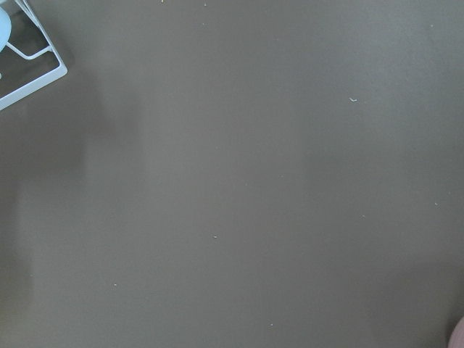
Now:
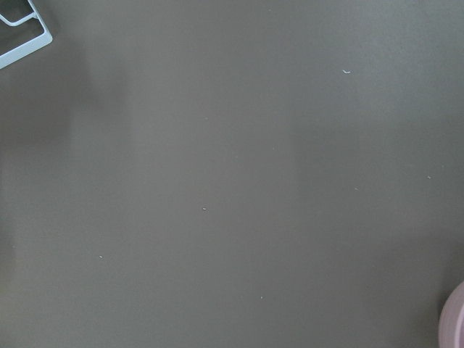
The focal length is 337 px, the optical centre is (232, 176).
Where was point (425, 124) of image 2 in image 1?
[432, 151]
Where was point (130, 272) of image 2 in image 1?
[143, 300]
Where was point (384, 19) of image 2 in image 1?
[390, 47]
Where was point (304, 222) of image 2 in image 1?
[313, 250]
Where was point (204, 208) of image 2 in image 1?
[214, 236]
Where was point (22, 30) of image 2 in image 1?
[38, 63]
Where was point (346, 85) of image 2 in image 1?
[353, 114]
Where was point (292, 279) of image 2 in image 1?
[301, 307]
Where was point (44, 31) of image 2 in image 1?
[59, 64]
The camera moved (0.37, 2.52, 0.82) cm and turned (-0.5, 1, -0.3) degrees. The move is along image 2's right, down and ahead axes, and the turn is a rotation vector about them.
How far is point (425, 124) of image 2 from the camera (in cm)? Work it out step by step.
Same point in image 1: (432, 151)
Lens distortion: small
Without the rotation = (432, 151) rotated by (0.5, -1, 0.3) degrees = (424, 149)
Shift in y = 149 - 124 = 25 px
Pixels from centre = 149 - 176 = -27 px
Depth = (focal length × move down - pixels from centre × move ahead) / shift = (337 × 2.52 - (-27) × 0.82) / 25 = (849.24 - (-22.14)) / 25 = 871.38 / 25 = 34.9 cm
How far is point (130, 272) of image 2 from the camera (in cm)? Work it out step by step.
Same point in image 1: (143, 300)
Lens distortion: small
Without the rotation = (143, 300) rotated by (0.5, -1, 0.3) degrees = (136, 297)
Shift in y = 297 - 272 = 25 px
Pixels from centre = 297 - 176 = 121 px
Depth = (focal length × move down - pixels from centre × move ahead) / shift = (337 × 2.52 - 121 × 0.82) / 25 = (849.24 - 99.22) / 25 = 750.02 / 25 = 30.0 cm
